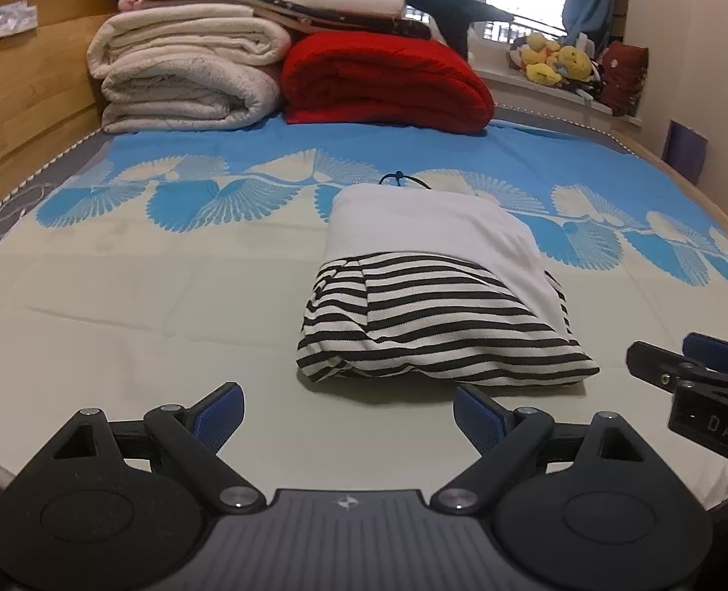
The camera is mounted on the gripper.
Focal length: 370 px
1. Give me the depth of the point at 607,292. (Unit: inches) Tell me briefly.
Looking through the camera, the point at 607,292 is about 17.5 inches away.
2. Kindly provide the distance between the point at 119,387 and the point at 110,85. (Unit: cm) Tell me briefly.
Measured point to point, the point at 119,387 and the point at 110,85 are 93.4 centimeters apart.
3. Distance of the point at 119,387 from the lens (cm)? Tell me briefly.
Looking through the camera, the point at 119,387 is about 28.0 centimeters away.
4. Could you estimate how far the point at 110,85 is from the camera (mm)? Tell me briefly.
From the viewpoint of this photo, the point at 110,85 is 728 millimeters away.
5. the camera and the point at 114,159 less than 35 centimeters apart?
nope
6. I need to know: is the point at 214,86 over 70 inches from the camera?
nope
